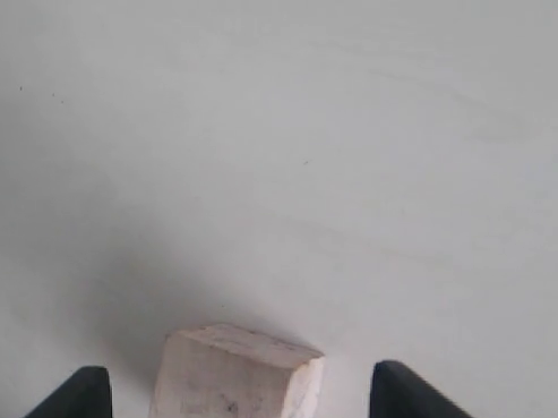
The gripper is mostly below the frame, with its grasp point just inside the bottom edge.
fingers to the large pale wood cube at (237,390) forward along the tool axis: 29 mm
